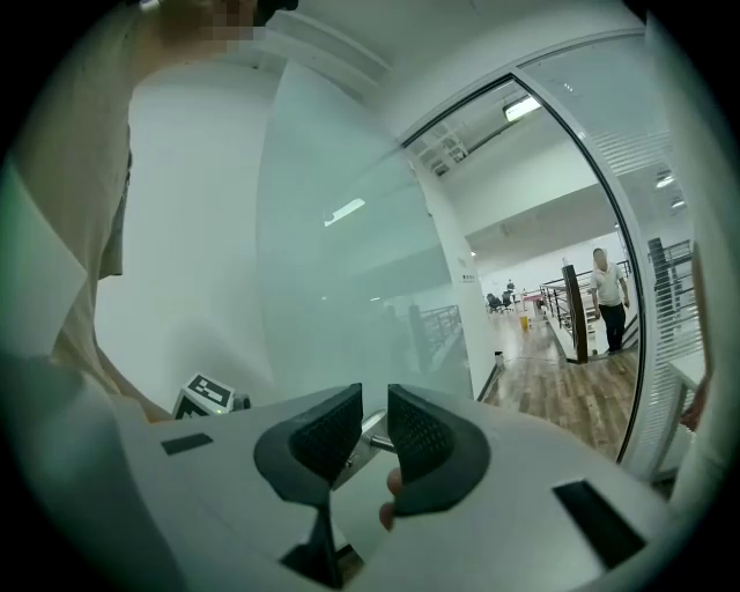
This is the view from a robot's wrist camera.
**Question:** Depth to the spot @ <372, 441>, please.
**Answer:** around 25.2 centimetres

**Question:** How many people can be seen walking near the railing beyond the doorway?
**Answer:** There is one person near the railing.

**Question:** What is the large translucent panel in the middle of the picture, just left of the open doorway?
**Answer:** A frosted glass panel

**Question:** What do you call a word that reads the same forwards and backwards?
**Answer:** A palindrome

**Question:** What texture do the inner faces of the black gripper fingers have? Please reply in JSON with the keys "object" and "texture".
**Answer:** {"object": "black gripper fingers", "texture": "bumpy grid"}

